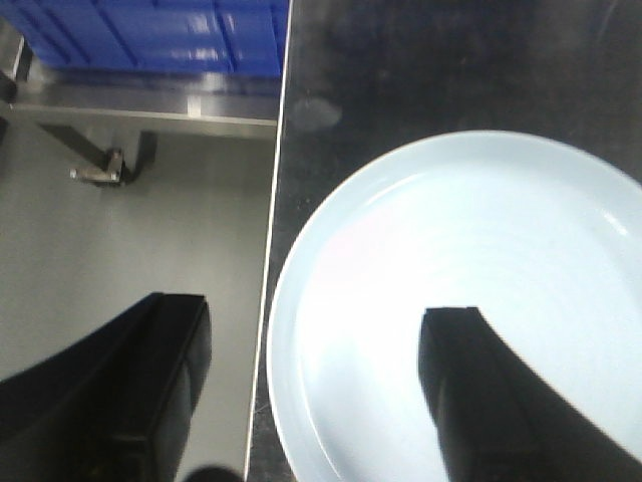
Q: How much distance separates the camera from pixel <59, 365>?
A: Around 8.2 cm.
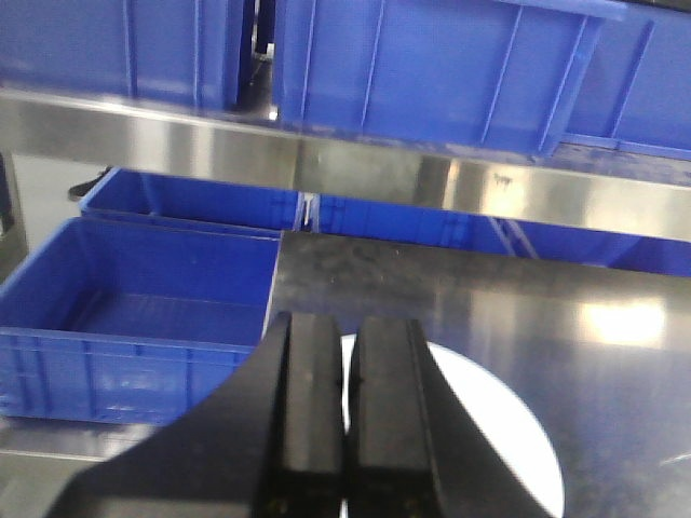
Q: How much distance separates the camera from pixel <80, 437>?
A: Around 77.7 cm.
